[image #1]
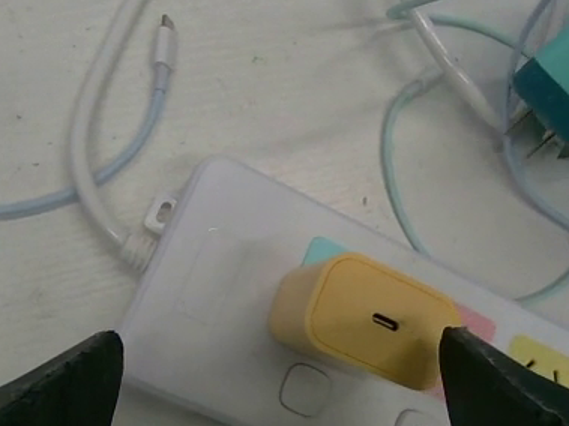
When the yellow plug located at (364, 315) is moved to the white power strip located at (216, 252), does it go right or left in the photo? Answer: left
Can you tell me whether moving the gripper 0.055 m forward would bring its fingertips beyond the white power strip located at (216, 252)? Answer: yes
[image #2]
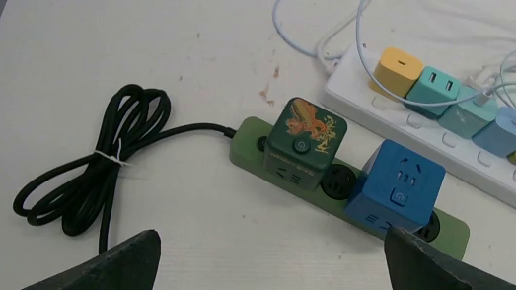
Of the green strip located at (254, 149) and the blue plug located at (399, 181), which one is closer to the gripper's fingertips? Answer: the blue plug
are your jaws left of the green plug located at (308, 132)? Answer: yes
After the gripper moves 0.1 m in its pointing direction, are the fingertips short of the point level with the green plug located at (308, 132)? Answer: yes
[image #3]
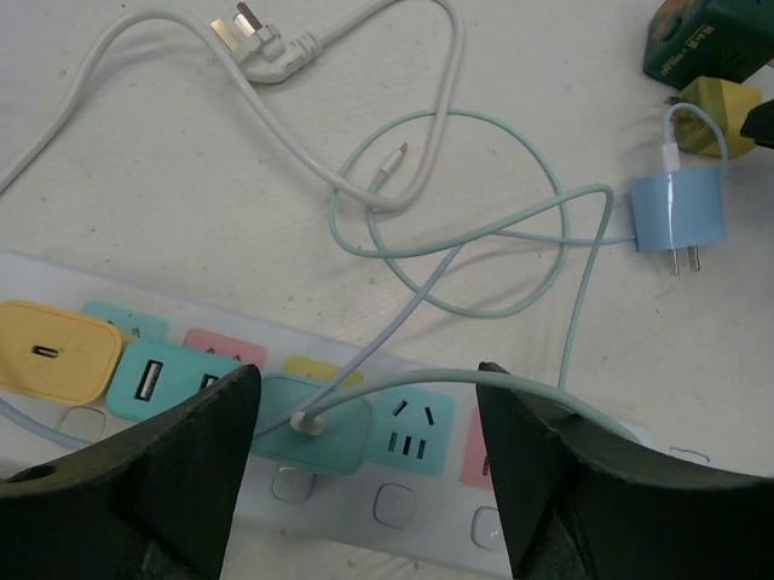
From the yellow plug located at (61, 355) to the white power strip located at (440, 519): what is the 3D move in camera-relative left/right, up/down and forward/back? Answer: 0.124 m right, 0.069 m down, 0.035 m forward
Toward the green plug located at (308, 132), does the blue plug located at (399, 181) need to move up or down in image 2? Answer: up
